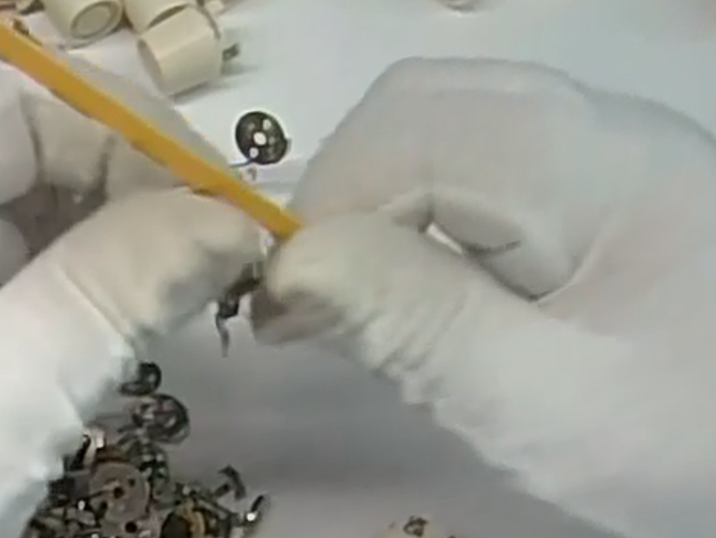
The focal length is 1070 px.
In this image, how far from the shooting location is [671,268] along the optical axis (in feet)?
0.566

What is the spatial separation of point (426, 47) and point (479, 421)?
0.210 meters

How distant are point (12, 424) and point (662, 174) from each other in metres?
0.104

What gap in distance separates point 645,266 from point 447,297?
29mm

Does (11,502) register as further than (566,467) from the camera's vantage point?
No

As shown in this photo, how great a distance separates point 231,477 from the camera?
278 millimetres

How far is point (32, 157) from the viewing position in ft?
0.551

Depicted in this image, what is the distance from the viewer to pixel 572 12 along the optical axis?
1.228 ft

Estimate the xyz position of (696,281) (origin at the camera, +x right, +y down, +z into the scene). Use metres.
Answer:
(0.050, 0.003, 0.173)

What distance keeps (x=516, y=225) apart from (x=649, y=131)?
25 mm

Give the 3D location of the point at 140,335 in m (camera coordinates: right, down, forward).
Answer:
(-0.034, 0.010, 0.165)

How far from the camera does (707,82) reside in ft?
1.236

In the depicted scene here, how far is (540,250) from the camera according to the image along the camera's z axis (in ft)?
0.571

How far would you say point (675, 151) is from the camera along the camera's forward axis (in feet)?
0.580

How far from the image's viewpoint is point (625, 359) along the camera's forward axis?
170 mm

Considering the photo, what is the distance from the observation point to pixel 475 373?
0.172 meters

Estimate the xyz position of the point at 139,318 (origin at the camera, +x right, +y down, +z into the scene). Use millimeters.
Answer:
(-34, 8, 164)

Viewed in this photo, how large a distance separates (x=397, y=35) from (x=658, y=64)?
0.276 feet
